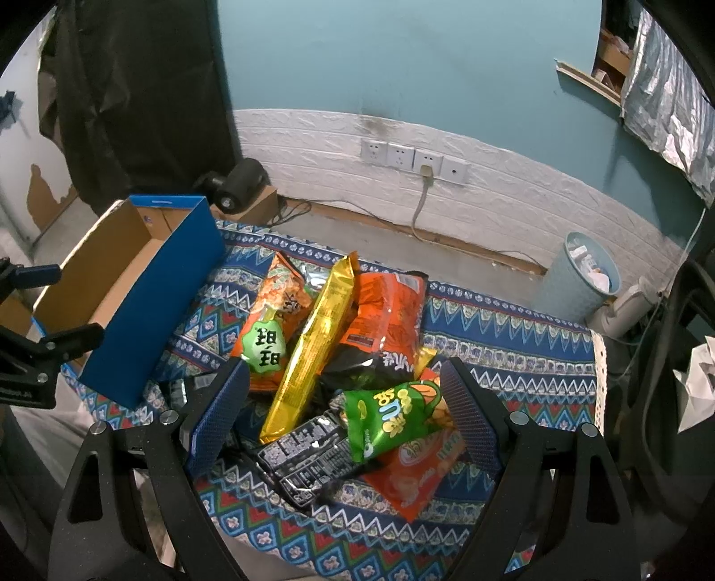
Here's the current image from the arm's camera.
how far away is the long gold pack at pixel 312,343 from the camera in this shot
Report lengths in millimeters. Answer in a sentence. The long gold pack at pixel 312,343 is at a depth of 268 millimetres.
I'd like to know the distance between the point at 407,311 and the long gold pack at pixel 312,343. Report lengths in millimeters. Answer in a sentence. The distance of the point at 407,311 from the long gold pack at pixel 312,343 is about 105 millimetres.
Which has the larger distance to the camera, the green bag at pixel 393,421 or the pale blue bin at pixel 581,276? Answer in a sentence. Of the green bag at pixel 393,421 and the pale blue bin at pixel 581,276, the one farther from the camera is the pale blue bin.
depth of the red pack at pixel 420,473
Report lengths in millimeters. Answer in a sentence. As far as I can tell, the red pack at pixel 420,473 is 224 millimetres from the camera.
Find the distance between the orange bag at pixel 283,319 and the camera. Report lengths in millimeters. Answer in a sentence. The orange bag at pixel 283,319 has a depth from the camera of 291 millimetres.
Compute the depth of the point at 275,180 in camera coordinates. Report lengths in millimeters. Answer in a sentence. Looking through the camera, the point at 275,180 is about 1020 millimetres away.
